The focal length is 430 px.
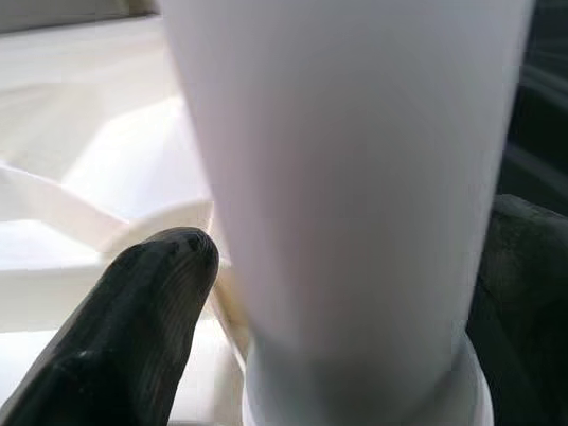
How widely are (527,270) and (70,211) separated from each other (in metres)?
0.197

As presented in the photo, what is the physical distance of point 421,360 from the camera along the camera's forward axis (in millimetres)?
71

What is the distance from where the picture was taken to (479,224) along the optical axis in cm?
7.3

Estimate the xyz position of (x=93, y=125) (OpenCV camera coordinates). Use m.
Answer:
(-0.124, -0.057, 0.281)

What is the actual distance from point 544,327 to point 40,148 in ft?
0.917

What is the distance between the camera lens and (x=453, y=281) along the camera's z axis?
0.235 ft

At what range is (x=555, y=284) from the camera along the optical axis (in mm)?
65

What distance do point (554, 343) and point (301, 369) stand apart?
0.040m

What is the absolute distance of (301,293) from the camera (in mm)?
66

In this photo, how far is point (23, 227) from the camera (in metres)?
0.211

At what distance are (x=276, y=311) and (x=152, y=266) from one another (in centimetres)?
2.2

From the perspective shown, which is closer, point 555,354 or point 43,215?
point 555,354

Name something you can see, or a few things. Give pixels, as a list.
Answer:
- leg (353, 160)

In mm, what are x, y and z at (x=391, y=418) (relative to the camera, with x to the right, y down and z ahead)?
(18, 34, 71)

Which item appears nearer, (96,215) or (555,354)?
(555,354)

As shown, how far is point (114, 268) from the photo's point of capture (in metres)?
0.073

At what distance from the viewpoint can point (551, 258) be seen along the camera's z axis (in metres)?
0.067

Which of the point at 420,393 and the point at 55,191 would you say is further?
the point at 55,191
